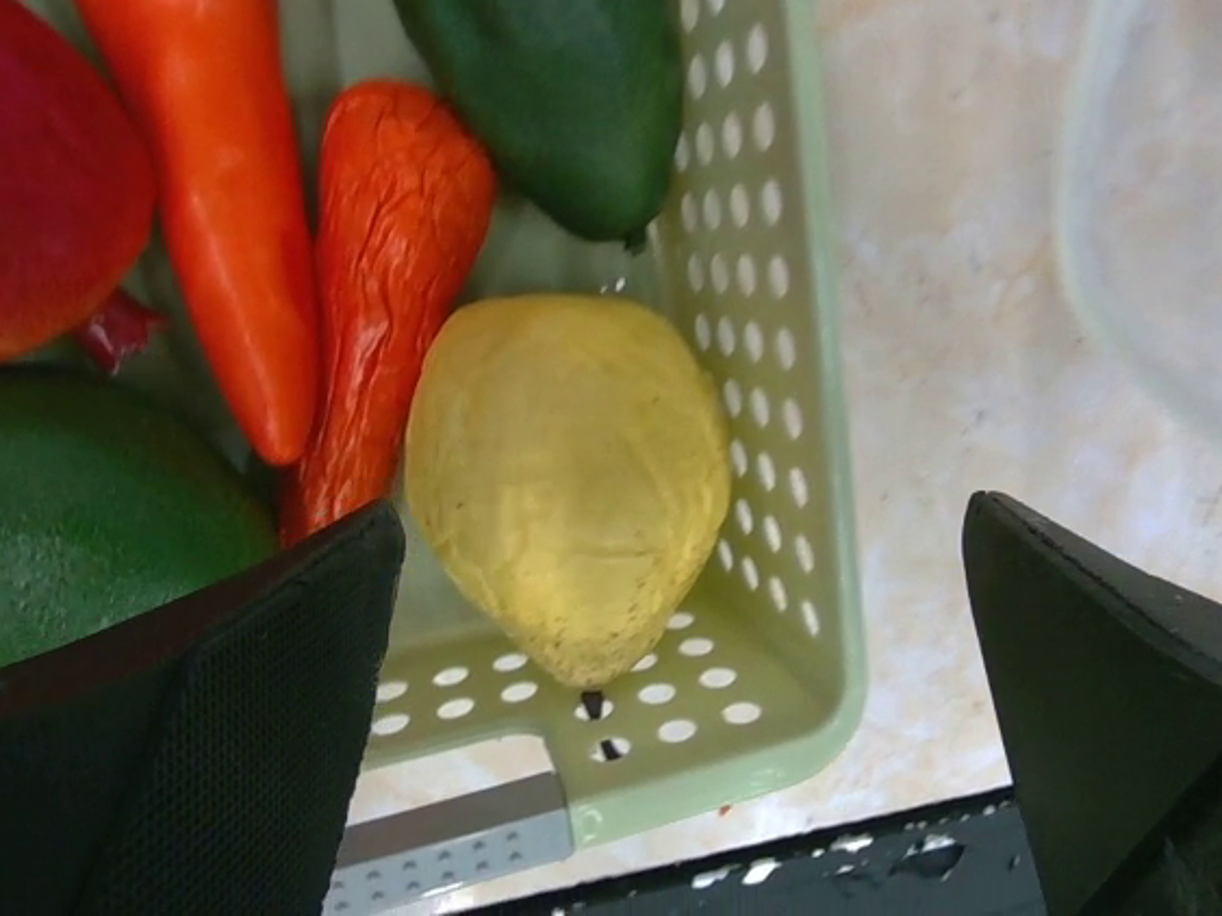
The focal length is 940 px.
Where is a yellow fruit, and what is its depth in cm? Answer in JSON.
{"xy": [567, 469], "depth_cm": 18.0}
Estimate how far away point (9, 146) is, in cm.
15.1
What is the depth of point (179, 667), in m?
0.08
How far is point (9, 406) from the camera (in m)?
0.17
